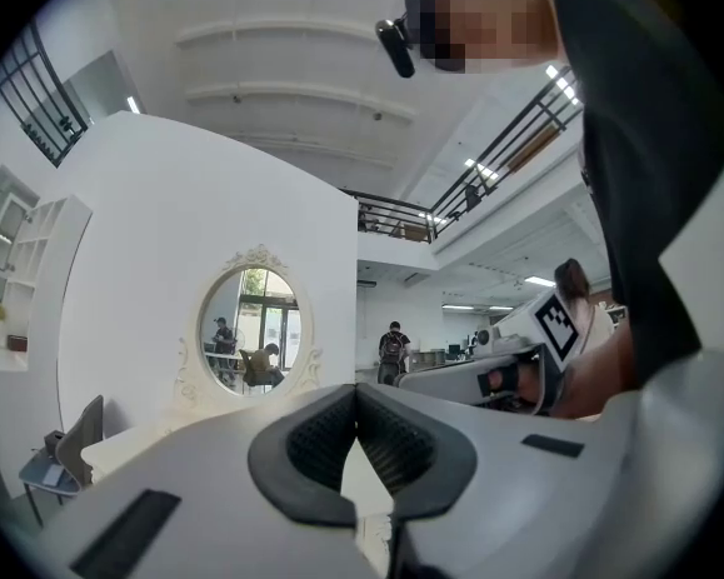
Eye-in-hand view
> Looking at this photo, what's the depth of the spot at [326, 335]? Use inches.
32.3 inches
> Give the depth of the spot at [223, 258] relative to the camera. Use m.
0.757 meters
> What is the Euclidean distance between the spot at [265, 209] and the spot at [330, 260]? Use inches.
17.6 inches
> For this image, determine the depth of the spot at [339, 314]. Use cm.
87.5 centimeters
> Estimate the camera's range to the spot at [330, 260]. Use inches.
36.8 inches
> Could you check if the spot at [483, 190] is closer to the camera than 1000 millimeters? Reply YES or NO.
NO
